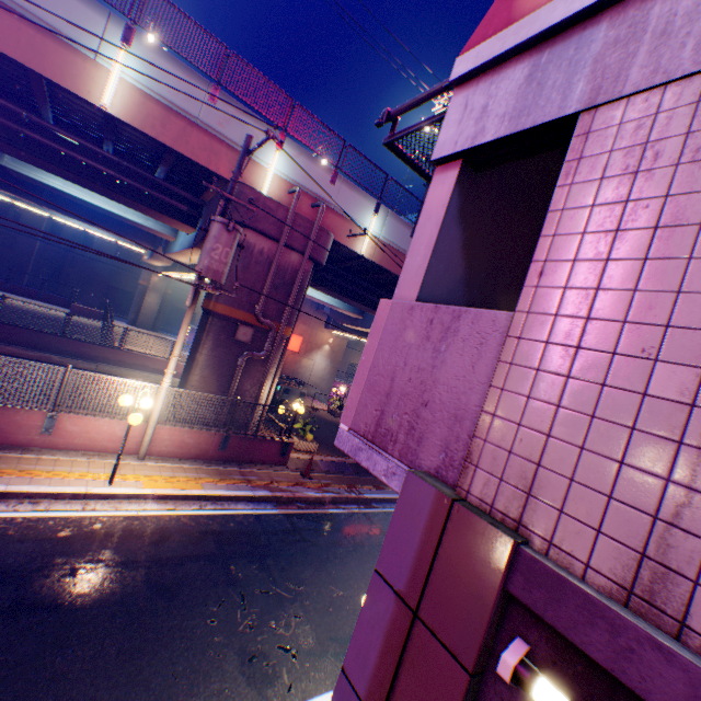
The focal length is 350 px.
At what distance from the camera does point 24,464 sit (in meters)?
8.20

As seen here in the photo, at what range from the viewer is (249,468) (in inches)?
478

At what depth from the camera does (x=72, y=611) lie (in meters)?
5.39

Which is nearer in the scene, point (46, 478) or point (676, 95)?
point (676, 95)

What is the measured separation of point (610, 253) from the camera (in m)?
1.57

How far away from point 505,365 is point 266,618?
23.3ft

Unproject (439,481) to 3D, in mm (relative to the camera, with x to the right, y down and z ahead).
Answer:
(498, 731, 1957)

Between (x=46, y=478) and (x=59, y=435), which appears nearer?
(x=46, y=478)

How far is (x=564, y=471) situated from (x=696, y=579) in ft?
1.54

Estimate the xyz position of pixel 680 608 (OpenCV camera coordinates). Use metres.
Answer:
(1.07, 0.84, 1.14)

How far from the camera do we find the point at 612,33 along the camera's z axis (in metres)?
1.82

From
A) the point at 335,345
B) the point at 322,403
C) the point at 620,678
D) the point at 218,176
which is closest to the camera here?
the point at 620,678

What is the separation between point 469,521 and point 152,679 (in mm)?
5904

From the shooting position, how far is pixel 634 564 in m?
1.25

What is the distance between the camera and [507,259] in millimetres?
3076

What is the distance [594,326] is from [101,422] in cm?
1160

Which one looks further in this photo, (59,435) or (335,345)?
(335,345)

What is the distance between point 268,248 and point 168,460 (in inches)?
310

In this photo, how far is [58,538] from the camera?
21.9 feet

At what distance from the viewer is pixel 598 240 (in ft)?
5.33

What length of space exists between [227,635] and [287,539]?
3.30 meters

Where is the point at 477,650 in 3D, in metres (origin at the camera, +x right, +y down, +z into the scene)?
(0.53, 1.25, 1.46)

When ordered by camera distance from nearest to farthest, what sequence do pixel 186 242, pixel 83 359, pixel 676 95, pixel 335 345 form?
1. pixel 676 95
2. pixel 186 242
3. pixel 83 359
4. pixel 335 345
